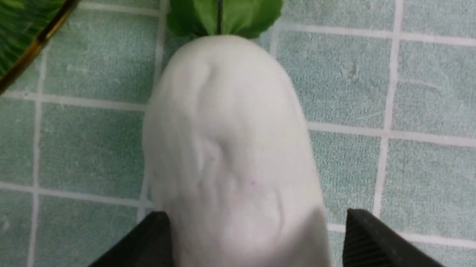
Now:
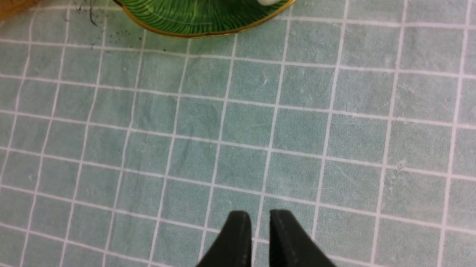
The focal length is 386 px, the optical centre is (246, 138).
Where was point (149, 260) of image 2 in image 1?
out of view
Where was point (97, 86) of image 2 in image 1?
out of view
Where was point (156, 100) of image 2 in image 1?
out of view
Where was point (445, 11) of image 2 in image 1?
[346, 94]
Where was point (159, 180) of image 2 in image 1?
out of view
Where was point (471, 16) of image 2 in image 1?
[396, 108]
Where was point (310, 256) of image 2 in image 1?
on the gripper
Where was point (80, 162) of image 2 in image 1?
out of view
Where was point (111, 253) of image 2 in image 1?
out of view
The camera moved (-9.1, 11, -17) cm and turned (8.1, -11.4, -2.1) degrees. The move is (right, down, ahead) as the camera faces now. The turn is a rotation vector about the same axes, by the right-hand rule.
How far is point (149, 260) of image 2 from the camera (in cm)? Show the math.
Same point in image 1: out of view, so can't triangulate
Estimated depth: about 36.2 cm
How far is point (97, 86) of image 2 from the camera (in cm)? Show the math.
Same point in image 1: out of view, so can't triangulate
Estimated depth: about 40.2 cm
